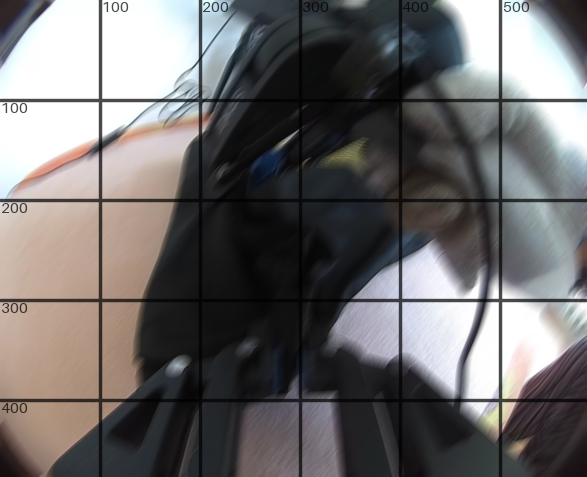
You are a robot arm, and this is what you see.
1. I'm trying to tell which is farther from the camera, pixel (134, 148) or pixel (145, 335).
pixel (134, 148)
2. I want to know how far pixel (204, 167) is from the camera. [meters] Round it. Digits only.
0.20
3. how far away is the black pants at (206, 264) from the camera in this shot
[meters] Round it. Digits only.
0.15
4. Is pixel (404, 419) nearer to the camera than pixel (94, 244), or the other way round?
pixel (404, 419)
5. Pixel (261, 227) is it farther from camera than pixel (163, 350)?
yes
